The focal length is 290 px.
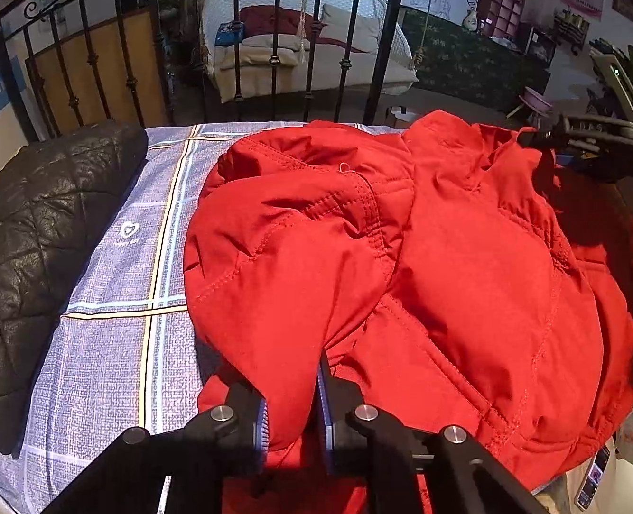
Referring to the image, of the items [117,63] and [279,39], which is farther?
[279,39]

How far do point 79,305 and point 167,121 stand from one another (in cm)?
79.4

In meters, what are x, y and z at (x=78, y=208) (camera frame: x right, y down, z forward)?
(-0.265, -0.062, 0.245)

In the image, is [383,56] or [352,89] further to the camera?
[352,89]

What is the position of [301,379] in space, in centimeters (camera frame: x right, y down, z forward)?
(-0.5, 4.2, 9.3)

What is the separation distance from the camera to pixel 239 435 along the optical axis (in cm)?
6.7

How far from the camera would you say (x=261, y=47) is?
1.101 metres

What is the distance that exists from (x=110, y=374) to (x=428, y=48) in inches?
103.22

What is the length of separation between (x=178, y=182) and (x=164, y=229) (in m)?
0.091

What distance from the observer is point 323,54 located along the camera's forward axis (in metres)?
1.219

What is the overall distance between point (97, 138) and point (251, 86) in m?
1.037

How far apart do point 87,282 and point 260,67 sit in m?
1.203

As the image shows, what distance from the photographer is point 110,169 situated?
0.955 ft

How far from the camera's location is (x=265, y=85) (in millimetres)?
1138

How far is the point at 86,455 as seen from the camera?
0.468ft

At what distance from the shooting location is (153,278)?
0.275m

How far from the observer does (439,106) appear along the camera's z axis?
188.3cm

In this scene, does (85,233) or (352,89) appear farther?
(352,89)

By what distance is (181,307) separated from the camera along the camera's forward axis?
25.4 cm

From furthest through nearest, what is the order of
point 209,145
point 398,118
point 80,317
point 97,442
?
1. point 398,118
2. point 209,145
3. point 80,317
4. point 97,442

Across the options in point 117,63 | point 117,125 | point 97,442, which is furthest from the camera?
point 117,63

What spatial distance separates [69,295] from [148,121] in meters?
0.780

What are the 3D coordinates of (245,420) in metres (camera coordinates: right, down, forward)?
(-0.020, 0.047, 0.073)
